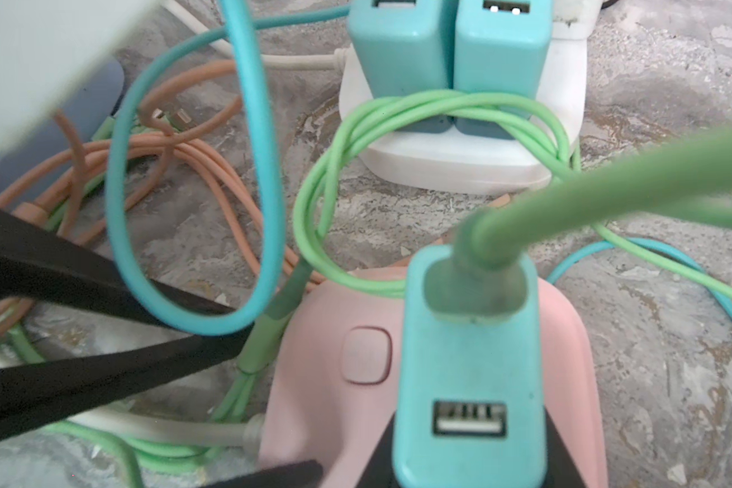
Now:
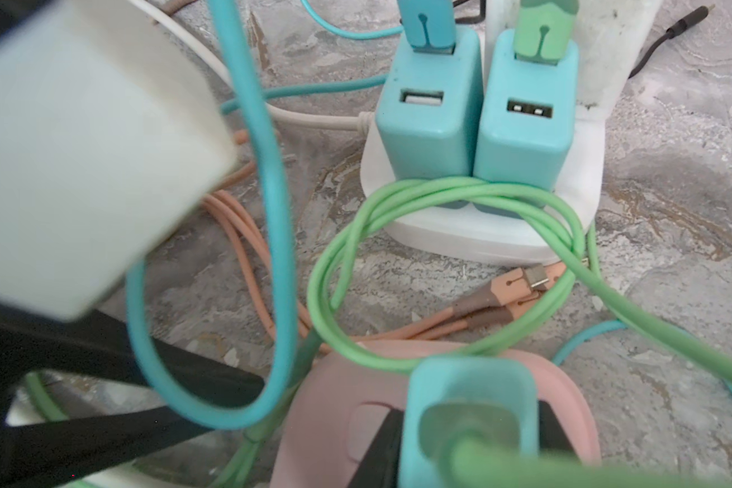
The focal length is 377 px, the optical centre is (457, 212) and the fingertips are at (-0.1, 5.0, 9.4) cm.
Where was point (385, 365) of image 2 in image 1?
[377, 287]
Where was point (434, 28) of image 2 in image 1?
out of view
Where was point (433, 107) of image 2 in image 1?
[407, 10]
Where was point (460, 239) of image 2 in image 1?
[445, 165]
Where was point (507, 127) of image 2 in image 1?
[484, 24]
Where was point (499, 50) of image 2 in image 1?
out of view
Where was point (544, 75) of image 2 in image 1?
out of view
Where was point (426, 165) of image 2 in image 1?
[404, 78]
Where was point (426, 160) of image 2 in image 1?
[403, 72]
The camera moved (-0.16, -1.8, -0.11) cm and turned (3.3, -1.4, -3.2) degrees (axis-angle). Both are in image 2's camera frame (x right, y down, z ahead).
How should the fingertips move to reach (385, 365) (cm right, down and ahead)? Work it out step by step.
Match in image 1: (377, 287)
Lens distortion: small
With the camera's turn undone = (377, 287) rotated by (-3.3, 1.4, 3.2) degrees = (381, 305)
Shift in y = 305 - 365 = -60 px
Pixels from centre = 305 - 212 = 93 px
Depth = (focal length * move down - pixels from centre * move ahead) / shift = (377 * (-1.8) - 93 * (-0.11)) / (-60) = (-678.6 - (-10.23)) / (-60) = -668.37 / (-60) = 11.1 cm
Right of the camera ~ -2.1 cm
Down from the camera ~ 4.3 cm
Offset = (right, down, depth) - fingertips = (-2.1, 4.3, 11.1) - (-0.1, 5.0, 9.4) = (-2.0, -0.7, 1.7) cm
Between the fingers? no
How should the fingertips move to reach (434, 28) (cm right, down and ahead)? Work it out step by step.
Match in image 1: out of view, so can't triangulate
Estimated depth ~ 10.4 cm
Right of the camera ~ -0.6 cm
Down from the camera ~ -4.8 cm
Offset = (right, down, depth) - fingertips = (-0.6, -4.8, 10.4) - (-0.1, 5.0, 9.4) = (-0.5, -9.8, 1.0) cm
Between the fingers? no
